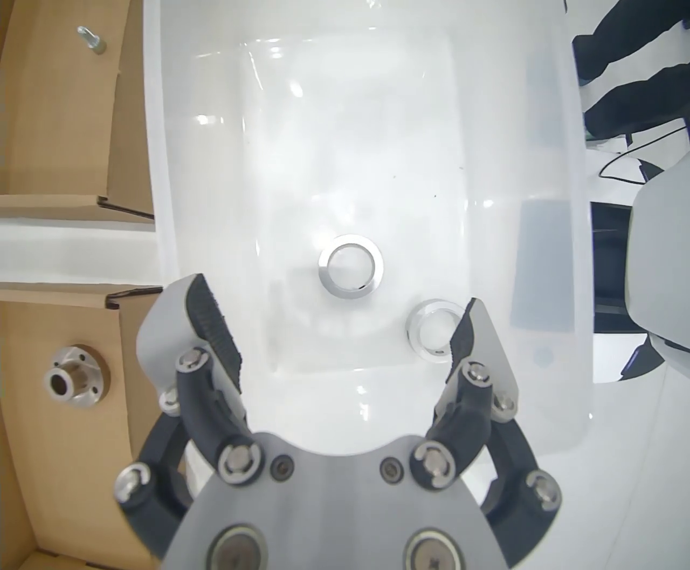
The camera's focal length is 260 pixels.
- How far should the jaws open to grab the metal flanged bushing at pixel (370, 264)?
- 2.0 inches.
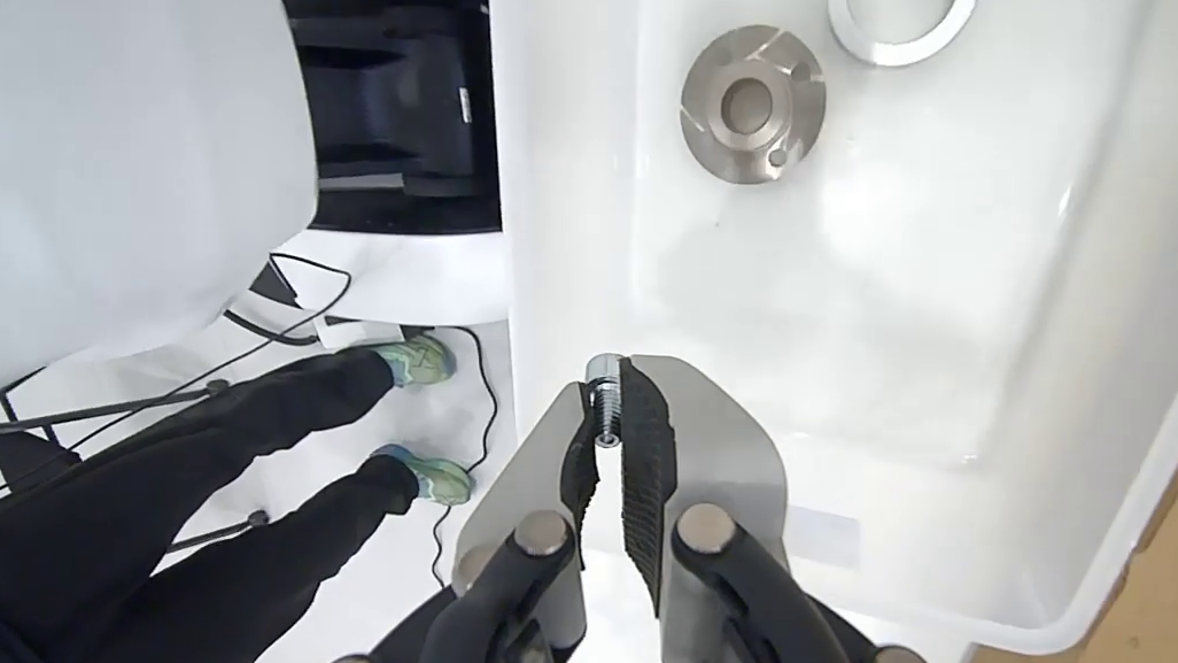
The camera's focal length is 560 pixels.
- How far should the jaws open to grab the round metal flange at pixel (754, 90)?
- 2.2 inches.
